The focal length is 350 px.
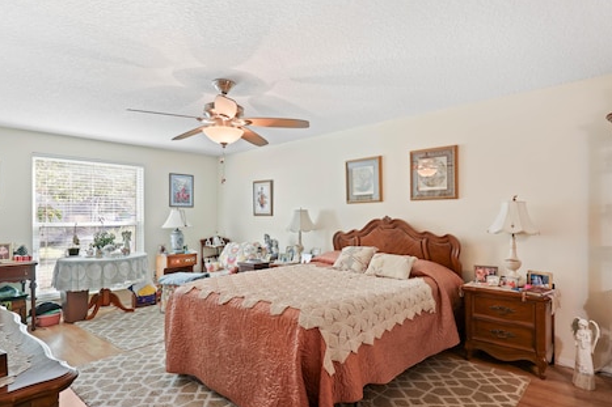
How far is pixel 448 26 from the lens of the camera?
7.14 feet

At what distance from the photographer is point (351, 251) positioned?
13.0ft

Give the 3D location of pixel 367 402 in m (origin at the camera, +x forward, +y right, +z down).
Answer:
(2.50, 0.45, 1.45)

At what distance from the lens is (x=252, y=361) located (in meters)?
2.30

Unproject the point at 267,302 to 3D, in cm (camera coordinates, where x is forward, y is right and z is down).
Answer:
(241, -26, 69)

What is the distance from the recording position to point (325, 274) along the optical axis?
353cm

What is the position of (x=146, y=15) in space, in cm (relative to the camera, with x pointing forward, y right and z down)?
(208, -91, -108)

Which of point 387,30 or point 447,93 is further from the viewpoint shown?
point 447,93

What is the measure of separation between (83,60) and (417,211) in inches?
136

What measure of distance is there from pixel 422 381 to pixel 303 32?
9.11 feet

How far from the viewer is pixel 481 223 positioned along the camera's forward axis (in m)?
3.53

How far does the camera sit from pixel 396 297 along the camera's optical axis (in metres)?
2.72

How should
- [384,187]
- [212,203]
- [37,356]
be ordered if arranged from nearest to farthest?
[37,356], [384,187], [212,203]

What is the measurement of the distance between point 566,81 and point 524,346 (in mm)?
2324

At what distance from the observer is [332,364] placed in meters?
2.05

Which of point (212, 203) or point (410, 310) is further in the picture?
point (212, 203)

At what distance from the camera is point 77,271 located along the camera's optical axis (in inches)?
180

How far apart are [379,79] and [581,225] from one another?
217 cm

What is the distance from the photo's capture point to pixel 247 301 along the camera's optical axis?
2.48 m

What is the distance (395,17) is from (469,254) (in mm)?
2535

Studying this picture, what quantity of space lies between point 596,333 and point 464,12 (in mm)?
2687

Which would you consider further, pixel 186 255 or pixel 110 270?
pixel 186 255

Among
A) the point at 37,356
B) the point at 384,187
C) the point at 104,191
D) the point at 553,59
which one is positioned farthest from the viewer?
the point at 104,191
